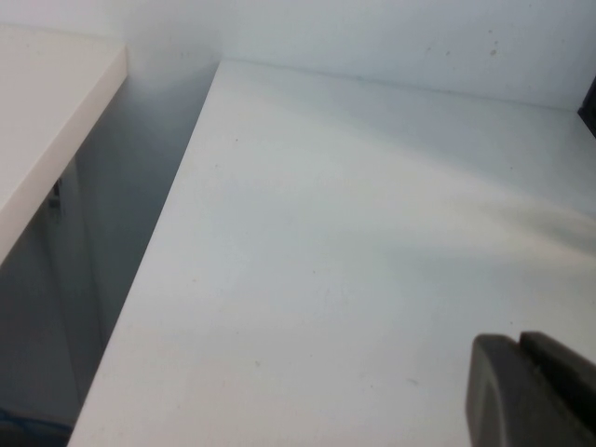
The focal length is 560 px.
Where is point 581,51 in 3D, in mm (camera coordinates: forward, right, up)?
(560, 284, 178)

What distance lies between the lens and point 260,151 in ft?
1.478

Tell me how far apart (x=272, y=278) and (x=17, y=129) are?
0.759ft

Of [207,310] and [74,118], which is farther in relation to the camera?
[74,118]

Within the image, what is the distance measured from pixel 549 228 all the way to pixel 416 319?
0.163 metres

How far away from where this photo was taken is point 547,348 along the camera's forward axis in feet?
0.334

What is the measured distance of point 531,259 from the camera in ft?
1.290

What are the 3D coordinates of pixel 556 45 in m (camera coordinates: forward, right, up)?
(0.556, 0.257, 0.183)

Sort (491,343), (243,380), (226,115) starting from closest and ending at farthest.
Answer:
(491,343), (243,380), (226,115)

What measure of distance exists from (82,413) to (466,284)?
0.778 feet

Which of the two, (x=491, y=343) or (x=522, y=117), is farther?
(x=522, y=117)

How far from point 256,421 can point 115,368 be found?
0.240ft

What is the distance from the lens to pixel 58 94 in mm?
466

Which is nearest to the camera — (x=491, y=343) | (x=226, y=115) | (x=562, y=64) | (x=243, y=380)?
(x=491, y=343)

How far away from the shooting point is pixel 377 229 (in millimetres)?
393

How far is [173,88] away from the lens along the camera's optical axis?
0.589 metres

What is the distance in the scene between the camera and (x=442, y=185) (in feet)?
1.480

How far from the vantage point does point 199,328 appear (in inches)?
11.82

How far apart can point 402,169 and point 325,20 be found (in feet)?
0.598

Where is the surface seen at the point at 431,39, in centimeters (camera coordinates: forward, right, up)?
(55.5, 13.4, 18.8)

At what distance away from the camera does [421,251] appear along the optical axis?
1.251 ft

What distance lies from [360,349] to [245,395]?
0.070 metres

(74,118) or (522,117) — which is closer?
(74,118)
